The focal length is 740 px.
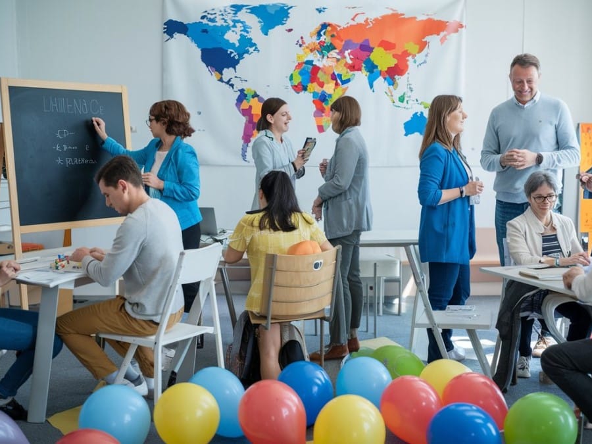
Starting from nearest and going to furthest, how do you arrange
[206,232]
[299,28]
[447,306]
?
1. [447,306]
2. [206,232]
3. [299,28]

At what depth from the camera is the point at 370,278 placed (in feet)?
18.0

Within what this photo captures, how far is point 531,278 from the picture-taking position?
3.17m

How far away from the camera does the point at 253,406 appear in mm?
2672

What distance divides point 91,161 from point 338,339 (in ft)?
5.77

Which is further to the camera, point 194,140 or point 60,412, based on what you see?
point 194,140

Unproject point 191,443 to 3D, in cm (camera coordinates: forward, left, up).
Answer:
(272, 38, -81)

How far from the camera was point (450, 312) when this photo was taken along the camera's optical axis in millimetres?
3746

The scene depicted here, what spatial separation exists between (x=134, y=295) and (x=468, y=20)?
412 cm

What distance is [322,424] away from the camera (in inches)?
100

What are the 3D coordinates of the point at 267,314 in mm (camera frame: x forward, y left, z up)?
(3367, 129, -420)

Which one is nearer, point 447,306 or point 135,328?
point 135,328

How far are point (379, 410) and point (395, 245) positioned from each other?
171cm

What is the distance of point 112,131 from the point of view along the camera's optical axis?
4491 mm

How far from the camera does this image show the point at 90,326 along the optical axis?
128 inches

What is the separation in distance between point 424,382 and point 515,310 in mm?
883

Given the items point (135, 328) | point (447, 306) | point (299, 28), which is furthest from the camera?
point (299, 28)

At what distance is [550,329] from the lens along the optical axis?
10.9ft

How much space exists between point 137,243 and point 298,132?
10.6 ft

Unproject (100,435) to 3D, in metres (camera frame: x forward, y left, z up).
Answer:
(2.33, 0.61, -0.67)

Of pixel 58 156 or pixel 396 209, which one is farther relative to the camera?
pixel 396 209

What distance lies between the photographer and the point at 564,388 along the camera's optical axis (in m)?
2.73

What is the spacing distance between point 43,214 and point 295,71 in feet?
8.97
